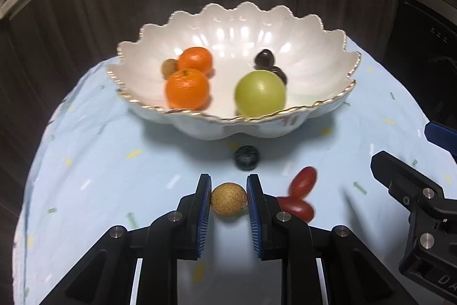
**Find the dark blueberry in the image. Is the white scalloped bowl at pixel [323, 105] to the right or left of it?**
Right

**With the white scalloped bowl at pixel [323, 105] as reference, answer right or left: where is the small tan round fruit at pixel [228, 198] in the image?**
Left

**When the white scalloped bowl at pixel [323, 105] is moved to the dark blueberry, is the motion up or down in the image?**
Down

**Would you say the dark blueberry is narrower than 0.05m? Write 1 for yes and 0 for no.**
1

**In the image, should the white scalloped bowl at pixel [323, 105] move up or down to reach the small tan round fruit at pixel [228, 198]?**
Down

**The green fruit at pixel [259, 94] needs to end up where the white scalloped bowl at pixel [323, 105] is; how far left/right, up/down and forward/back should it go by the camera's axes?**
Right: 0.044m, down: 0.011m and back: 0.026m

